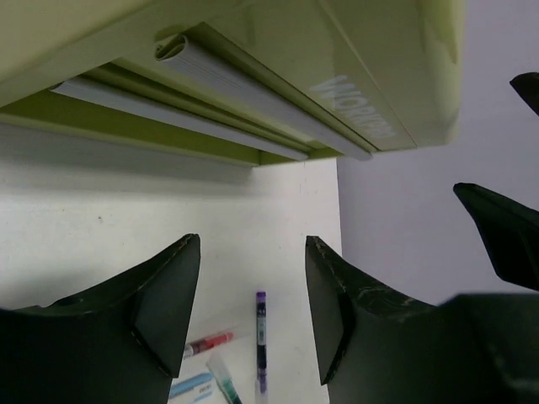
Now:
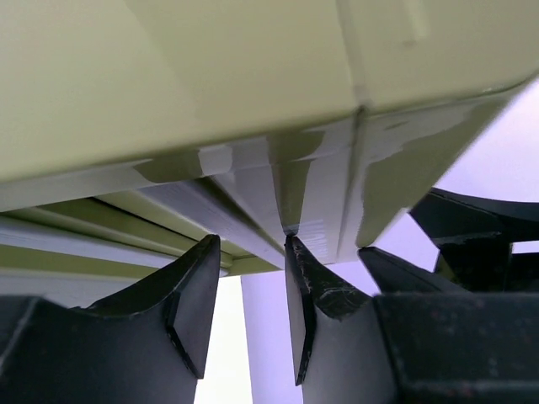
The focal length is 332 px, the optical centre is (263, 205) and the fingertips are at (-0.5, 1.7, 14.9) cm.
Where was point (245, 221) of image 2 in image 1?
[263, 87]
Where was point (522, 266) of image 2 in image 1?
out of view
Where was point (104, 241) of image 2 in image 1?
[177, 109]
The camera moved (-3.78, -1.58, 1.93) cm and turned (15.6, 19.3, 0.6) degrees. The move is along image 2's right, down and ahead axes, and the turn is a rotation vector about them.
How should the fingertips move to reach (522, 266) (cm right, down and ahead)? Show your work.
Match in image 1: out of view, so can't triangulate
Depth by eye ≈ 22.6 cm
Right of the camera ≈ 17.9 cm
Down from the camera ≈ 4.2 cm
From the fingertips = (right, down, depth) - fingertips = (17.9, 4.2, 22.6) - (-0.5, 1.7, 14.9) = (18.4, 2.5, 7.7) cm
Is that point where the fingertips would close? no
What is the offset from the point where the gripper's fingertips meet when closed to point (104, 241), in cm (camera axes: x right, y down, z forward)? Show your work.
Match in image 1: (177, 109)
Lens distortion: small
Corrected for the turn = (177, 109) rotated by (-15.6, -19.3, -0.6) degrees = (47, 197)
Parallax in x = 47 - 104 = -57 px
Pixels from centre = 47 - 263 = -216 px
Depth = (focal length × move right - pixels from centre × move ahead) / parallax = (332 × (-3.78) - (-216) × 1.93) / (-57) = (-1254.96 - (-416.88)) / (-57) = -838.08 / (-57) = 14.7 cm
Right of the camera = (x - centre x) × depth / focal length = (104 - 263) × 14.7 / 332 = -7.0 cm
Down from the camera = (y - centre y) × depth / focal length = (241 - 205) × 14.7 / 332 = 1.6 cm
From the fingertips = (right, down, depth) - fingertips = (-7.0, 1.6, 14.7) - (-0.5, 1.7, 14.9) = (-6.5, -0.1, -0.2) cm
Is that point where the fingertips would close? no
